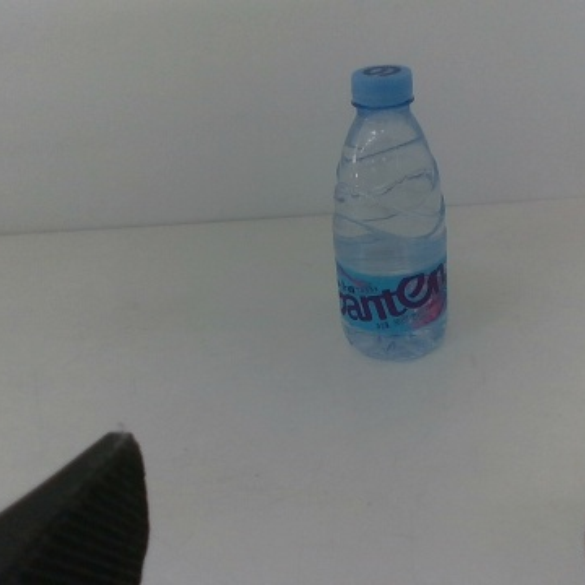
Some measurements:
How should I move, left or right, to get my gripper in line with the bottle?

The bottle? right.

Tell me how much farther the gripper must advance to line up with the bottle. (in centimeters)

Looks like 28.2 cm.

